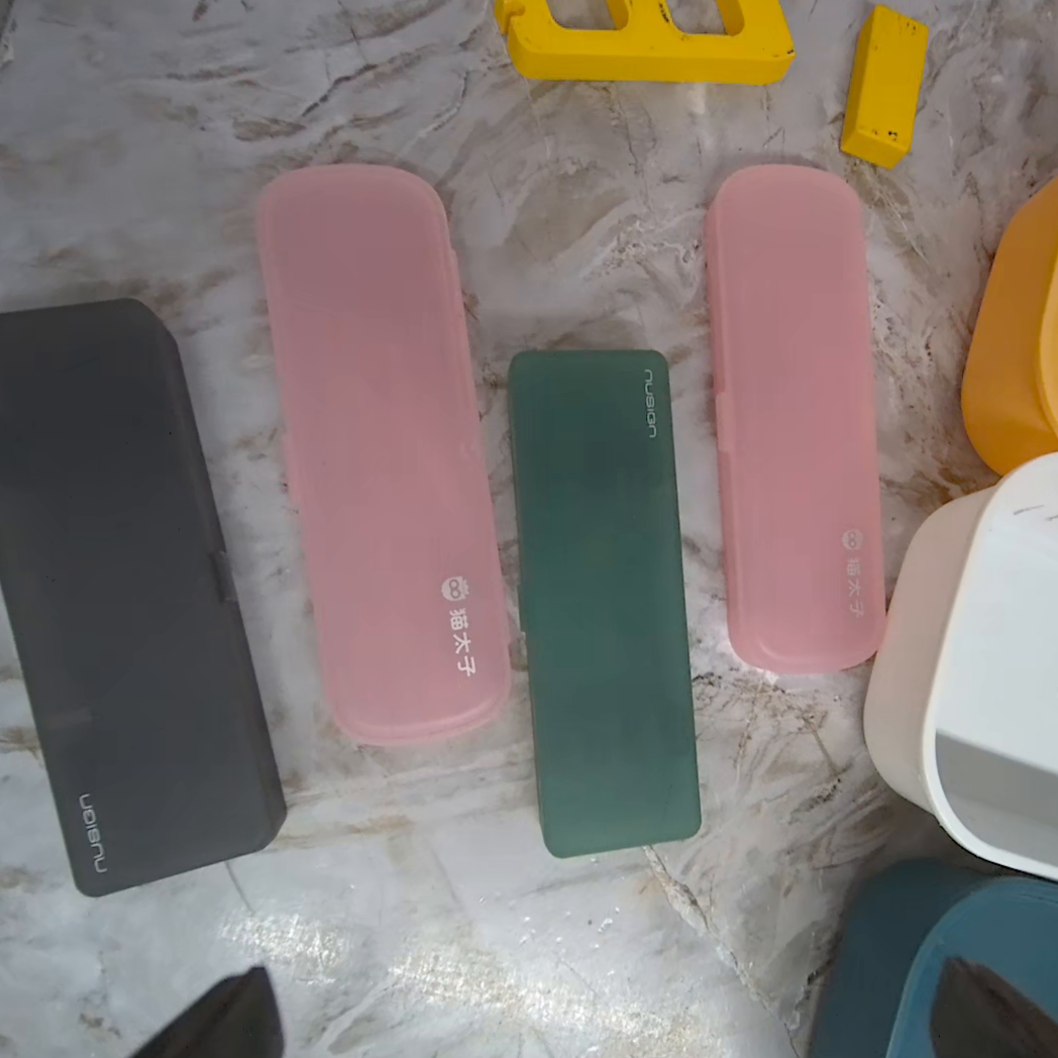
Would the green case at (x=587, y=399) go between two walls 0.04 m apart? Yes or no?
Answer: no
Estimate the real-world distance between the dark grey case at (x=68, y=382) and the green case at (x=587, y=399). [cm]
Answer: 18.7
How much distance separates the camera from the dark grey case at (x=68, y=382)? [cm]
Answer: 24.1
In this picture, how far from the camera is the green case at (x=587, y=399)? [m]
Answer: 0.283
